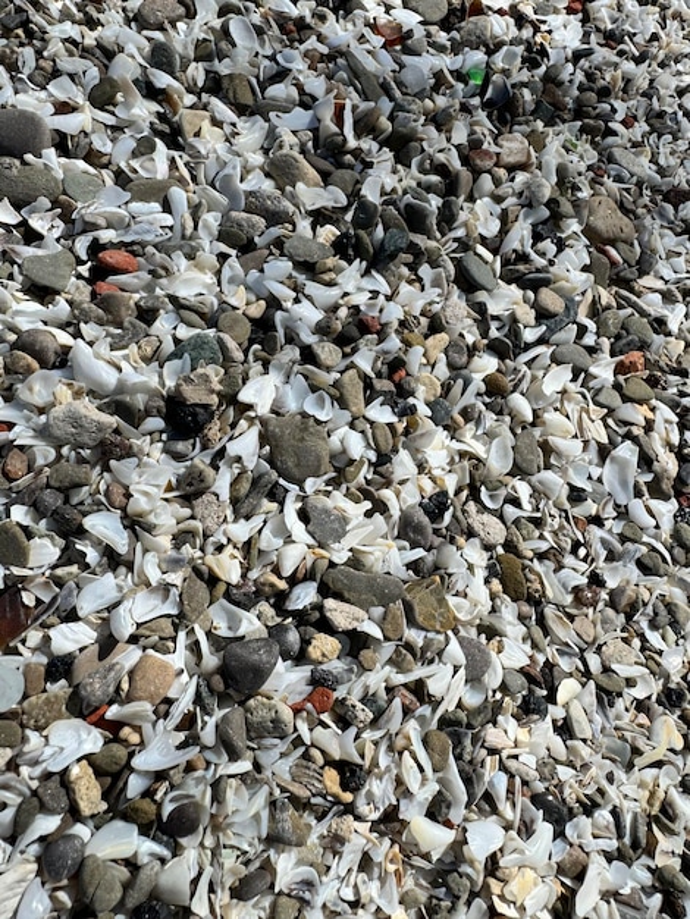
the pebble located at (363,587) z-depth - 40.0 cm
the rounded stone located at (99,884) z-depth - 35.2 cm
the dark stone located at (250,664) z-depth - 37.6 cm
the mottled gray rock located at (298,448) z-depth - 41.1 cm
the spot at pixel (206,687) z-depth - 37.6 cm
